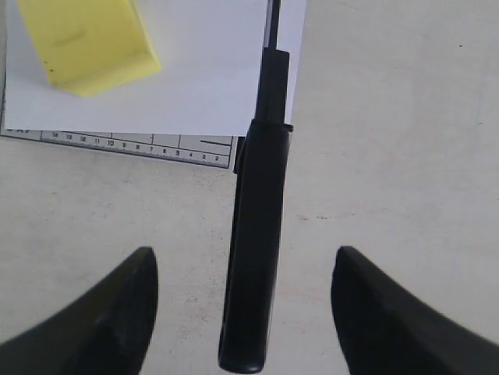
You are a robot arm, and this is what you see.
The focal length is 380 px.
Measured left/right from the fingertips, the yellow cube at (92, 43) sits 3.5 inches left.
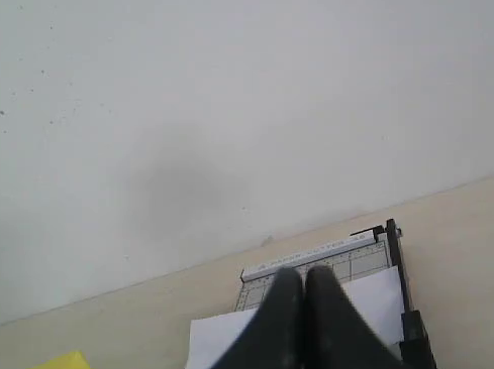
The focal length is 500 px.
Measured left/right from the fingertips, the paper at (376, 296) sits 2.7 inches right.
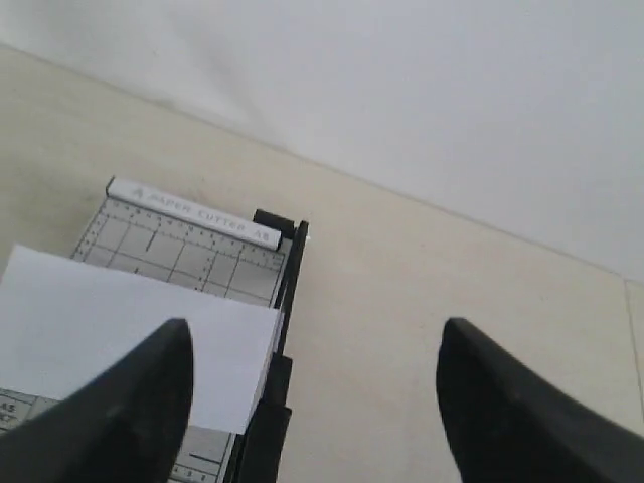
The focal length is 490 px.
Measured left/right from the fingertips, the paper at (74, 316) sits 7.4 inches left.
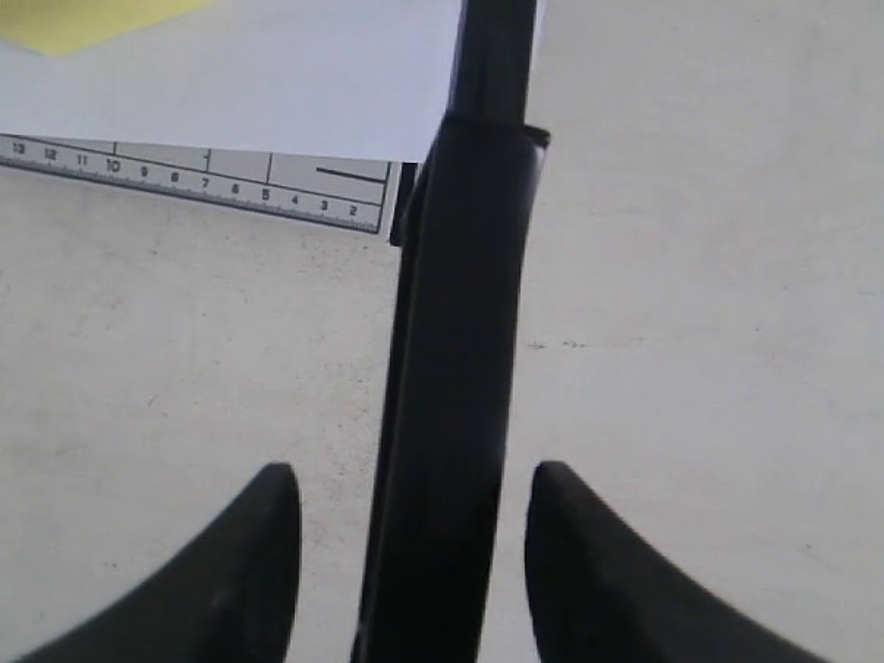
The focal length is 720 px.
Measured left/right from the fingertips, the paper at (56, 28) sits 4.1 inches left.
